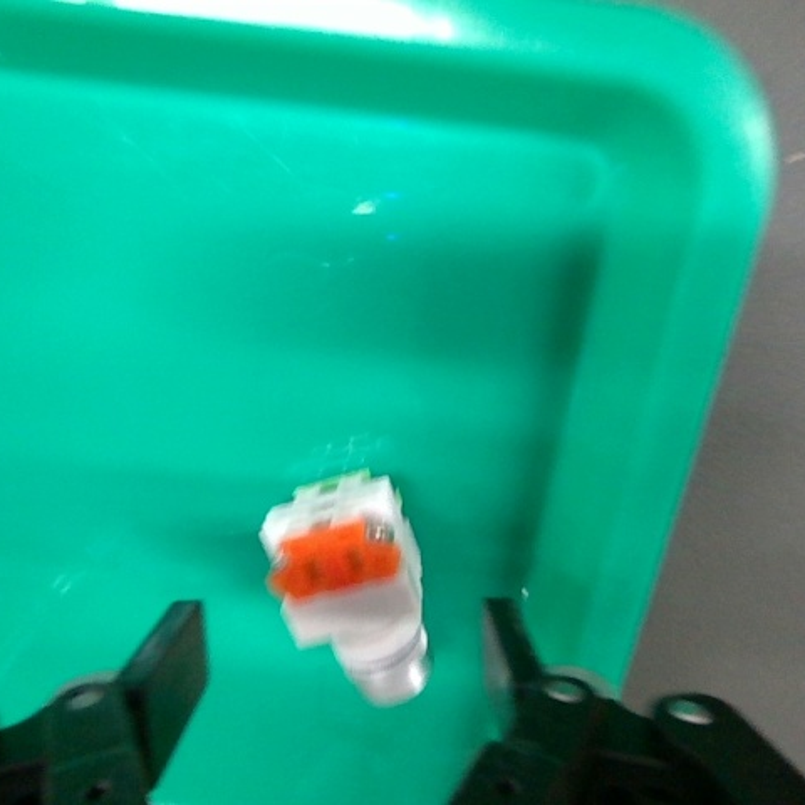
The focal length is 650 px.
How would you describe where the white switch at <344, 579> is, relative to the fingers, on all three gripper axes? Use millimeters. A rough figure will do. left: 1 mm, then up: 16 mm, then forward: 10 mm
